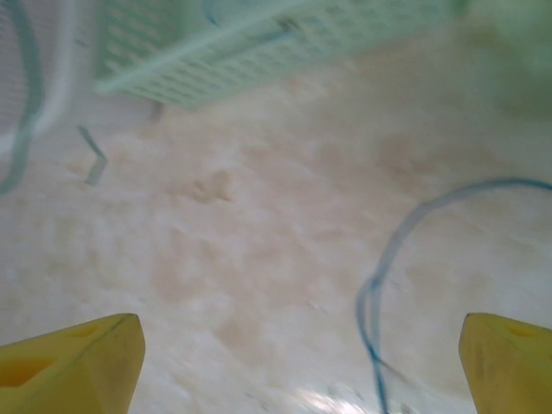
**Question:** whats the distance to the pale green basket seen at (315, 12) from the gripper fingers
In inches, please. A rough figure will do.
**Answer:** About 6 in

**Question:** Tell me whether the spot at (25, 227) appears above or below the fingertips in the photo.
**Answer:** Above

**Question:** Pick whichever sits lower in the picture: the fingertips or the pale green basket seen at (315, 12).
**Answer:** The fingertips

